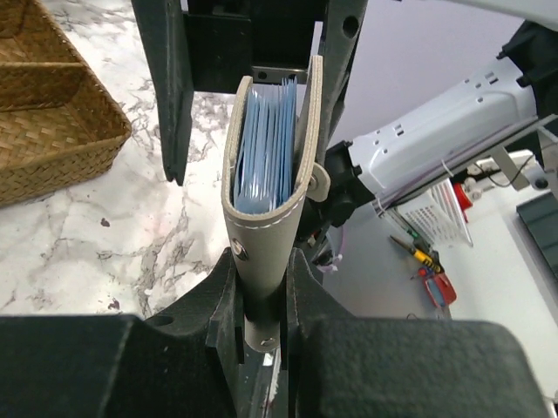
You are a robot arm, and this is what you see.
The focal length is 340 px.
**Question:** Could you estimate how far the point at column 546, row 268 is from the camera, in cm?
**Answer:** Roughly 218.8 centimeters.

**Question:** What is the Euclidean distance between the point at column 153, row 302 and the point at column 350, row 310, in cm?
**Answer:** It comes to 32.8 centimeters.

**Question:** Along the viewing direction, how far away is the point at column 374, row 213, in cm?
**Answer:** The depth is 80.7 centimeters.

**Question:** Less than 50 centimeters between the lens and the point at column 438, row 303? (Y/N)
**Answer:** N

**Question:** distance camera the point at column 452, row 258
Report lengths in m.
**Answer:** Estimated at 2.655 meters.

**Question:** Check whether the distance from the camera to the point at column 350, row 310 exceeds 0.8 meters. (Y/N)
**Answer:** N

